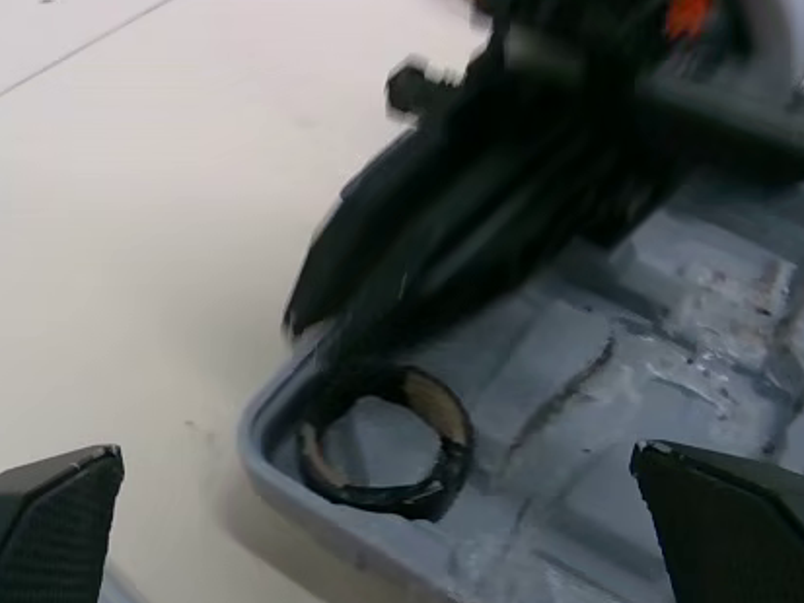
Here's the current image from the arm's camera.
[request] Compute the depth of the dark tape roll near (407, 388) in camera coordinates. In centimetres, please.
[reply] 19.0 centimetres
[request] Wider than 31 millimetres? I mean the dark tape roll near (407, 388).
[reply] Yep
